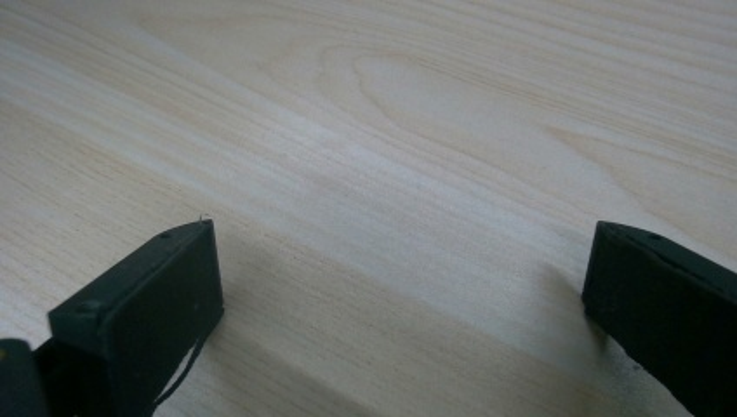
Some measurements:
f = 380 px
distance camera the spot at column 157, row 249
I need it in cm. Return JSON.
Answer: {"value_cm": 7.0}
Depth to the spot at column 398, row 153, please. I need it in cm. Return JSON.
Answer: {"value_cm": 12.0}
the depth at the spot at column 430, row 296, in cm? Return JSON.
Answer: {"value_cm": 9.9}
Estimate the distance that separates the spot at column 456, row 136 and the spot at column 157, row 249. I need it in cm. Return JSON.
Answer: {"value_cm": 9.1}
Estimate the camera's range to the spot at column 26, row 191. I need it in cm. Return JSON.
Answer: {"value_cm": 11.4}
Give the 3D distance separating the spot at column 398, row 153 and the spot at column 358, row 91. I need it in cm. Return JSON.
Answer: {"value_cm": 2.9}
